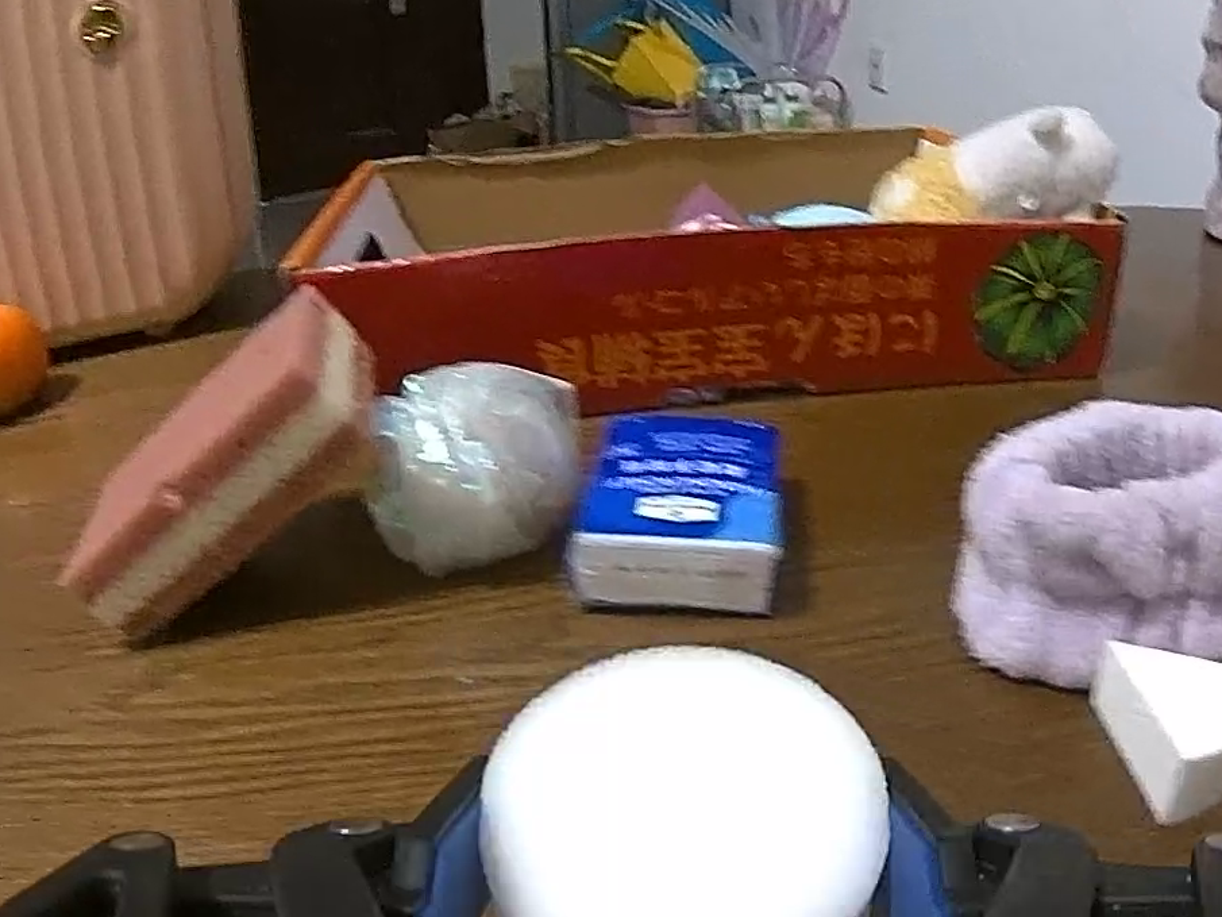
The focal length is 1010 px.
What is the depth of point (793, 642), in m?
0.262
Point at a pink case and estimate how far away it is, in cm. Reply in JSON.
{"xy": [30, 120], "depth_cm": 41.1}
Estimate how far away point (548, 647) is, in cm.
26.3
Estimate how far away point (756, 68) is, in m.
2.347
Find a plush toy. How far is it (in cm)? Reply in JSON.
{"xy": [1043, 162], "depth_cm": 37.0}
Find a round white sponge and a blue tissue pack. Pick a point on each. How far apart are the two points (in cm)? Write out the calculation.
Round white sponge: at (682, 809), depth ≈ 12.3 cm
Blue tissue pack: at (682, 511), depth ≈ 26.8 cm
Offset across the image ≈ 4.0 cm
Depth offset = 26.8 - 12.3 = 14.5 cm
Straight-line distance = √(offset across the image² + depth offset²) = √(4.0² + 14.5²) = 15.0 cm
